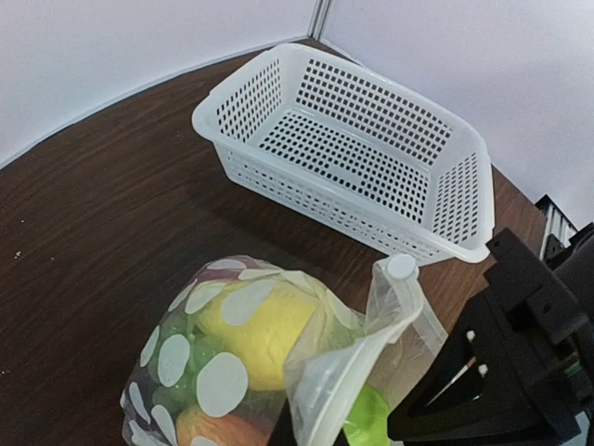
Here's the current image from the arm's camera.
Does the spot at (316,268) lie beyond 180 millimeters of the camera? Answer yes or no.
Yes

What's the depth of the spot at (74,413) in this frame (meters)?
Approx. 0.208 meters

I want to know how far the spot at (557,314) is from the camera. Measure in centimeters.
Approx. 6.7 centimeters

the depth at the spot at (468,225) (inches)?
Approx. 13.0 inches

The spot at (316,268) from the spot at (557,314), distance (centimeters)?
Approx. 29.1 centimeters

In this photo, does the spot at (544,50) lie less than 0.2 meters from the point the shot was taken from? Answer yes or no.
No

